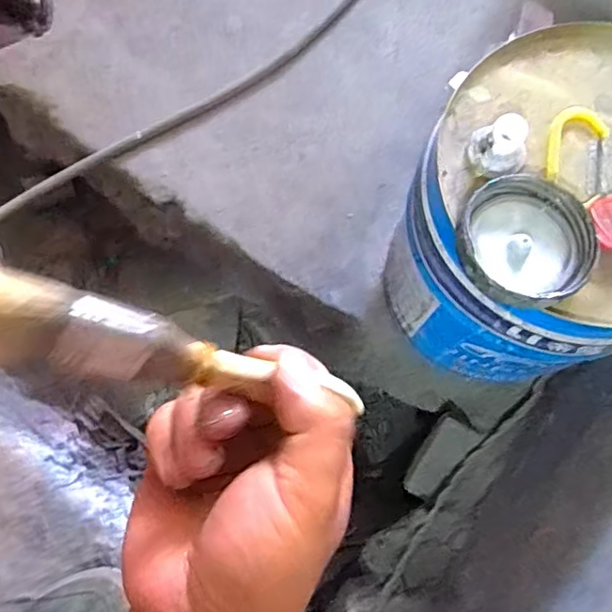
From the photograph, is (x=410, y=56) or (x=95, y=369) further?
(x=410, y=56)

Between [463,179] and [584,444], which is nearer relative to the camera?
[463,179]

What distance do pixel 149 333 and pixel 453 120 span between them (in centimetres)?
38.2

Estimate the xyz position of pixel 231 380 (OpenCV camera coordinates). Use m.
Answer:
(-0.027, 0.027, 0.206)

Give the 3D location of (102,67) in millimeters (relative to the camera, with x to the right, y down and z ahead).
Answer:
(-315, -369, 888)

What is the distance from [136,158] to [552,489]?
27.34 inches

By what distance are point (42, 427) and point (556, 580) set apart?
0.693 m

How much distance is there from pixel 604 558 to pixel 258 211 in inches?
23.53

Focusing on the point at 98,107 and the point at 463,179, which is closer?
the point at 463,179

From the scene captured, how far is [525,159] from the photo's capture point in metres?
0.462

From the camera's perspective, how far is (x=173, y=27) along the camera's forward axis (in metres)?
0.912

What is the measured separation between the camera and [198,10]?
923 millimetres

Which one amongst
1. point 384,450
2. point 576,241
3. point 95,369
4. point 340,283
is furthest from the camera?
point 384,450

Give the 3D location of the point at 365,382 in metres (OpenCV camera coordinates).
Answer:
(0.096, 0.124, 0.942)

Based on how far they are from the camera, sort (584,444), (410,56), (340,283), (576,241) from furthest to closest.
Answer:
(410,56) → (340,283) → (584,444) → (576,241)

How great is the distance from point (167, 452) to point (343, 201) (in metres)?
0.666

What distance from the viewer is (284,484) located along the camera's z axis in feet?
0.629

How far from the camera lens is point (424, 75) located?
0.889 meters

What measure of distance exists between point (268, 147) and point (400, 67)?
0.804 ft

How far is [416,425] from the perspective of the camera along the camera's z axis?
3.335 feet

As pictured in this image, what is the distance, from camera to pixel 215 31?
91.1 centimetres

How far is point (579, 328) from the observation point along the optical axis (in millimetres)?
442

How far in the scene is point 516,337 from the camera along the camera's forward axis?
1.624 feet
